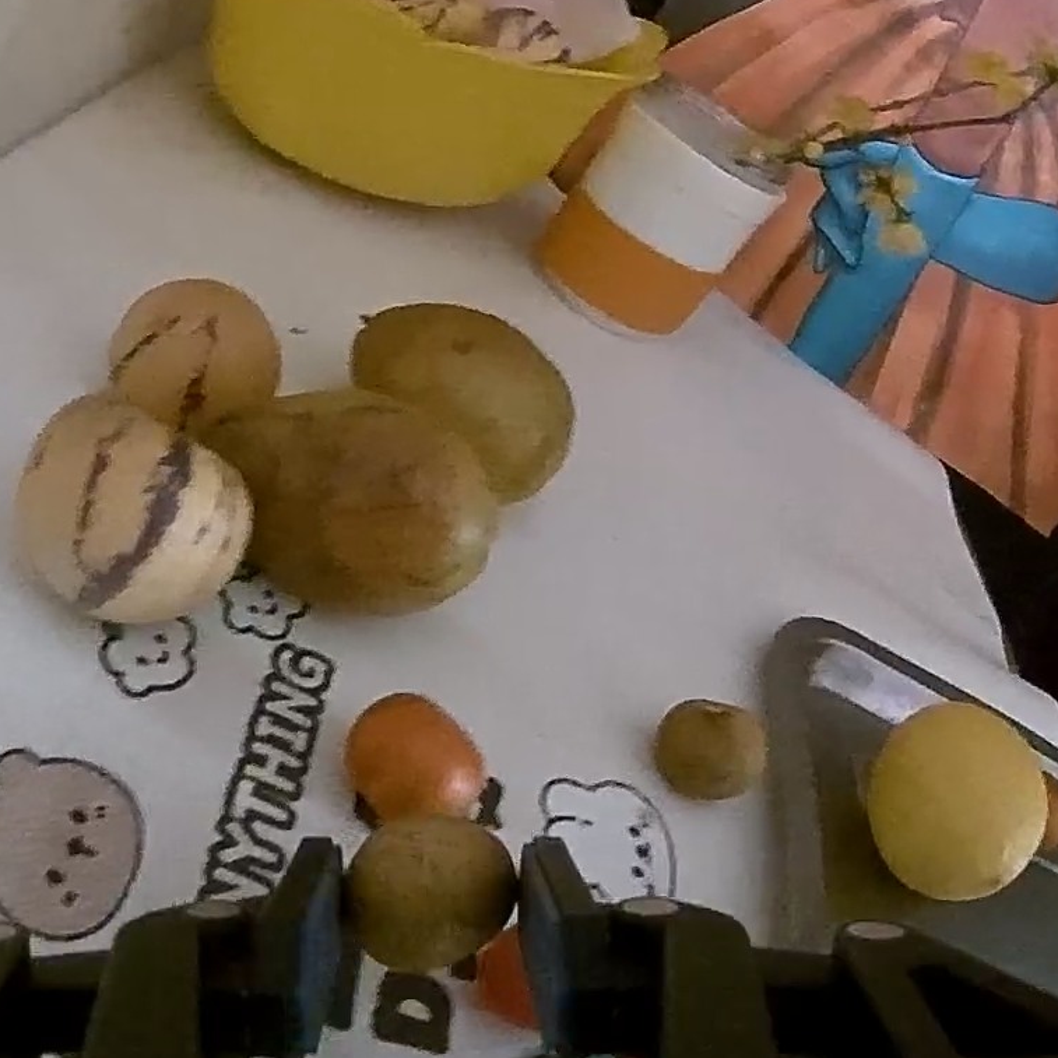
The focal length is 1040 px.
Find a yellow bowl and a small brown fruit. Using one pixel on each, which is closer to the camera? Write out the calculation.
Yellow bowl: pixel (338, 83), depth ≈ 35.1 cm
Small brown fruit: pixel (432, 883), depth ≈ 14.4 cm
Comparison: 14.4 < 35.1
Answer: small brown fruit
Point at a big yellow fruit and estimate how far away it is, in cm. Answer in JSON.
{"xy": [960, 795], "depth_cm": 26.0}
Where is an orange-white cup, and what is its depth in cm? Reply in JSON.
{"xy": [665, 203], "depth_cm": 40.3}
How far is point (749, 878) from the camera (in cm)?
25.9
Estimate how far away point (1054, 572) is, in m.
0.911
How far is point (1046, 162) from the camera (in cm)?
65.7
